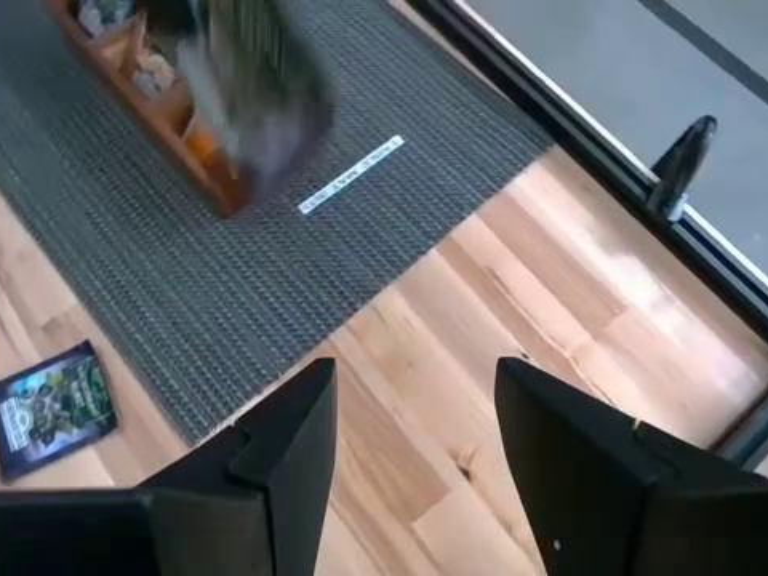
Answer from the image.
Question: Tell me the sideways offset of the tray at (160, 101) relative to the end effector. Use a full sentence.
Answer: The sideways correction needed to align the end effector with the tray at (160, 101) is 16.2 cm left.

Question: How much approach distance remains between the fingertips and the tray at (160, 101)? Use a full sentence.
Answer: Projected onto the approach axis, the distance from the fingertips to the tray at (160, 101) comes to 29.4 cm.

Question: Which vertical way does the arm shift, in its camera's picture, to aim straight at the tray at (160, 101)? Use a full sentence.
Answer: Going by the hand-eye camera, the hand must shift toward the tray at (160, 101) up.

